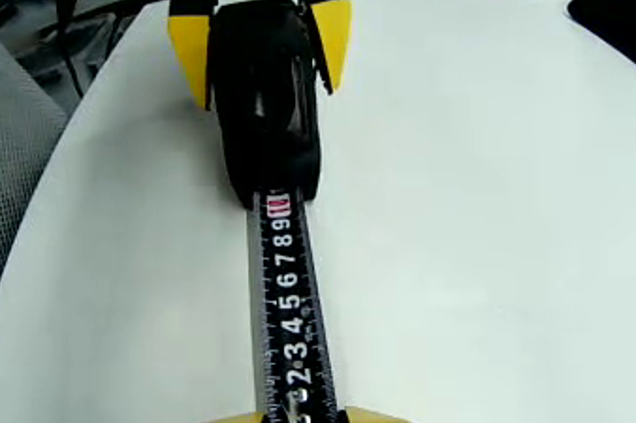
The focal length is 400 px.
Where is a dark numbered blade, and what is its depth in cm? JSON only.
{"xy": [300, 386], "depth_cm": 12.4}
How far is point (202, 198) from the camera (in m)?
0.203
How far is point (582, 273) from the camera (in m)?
0.156
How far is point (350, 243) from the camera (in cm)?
17.8
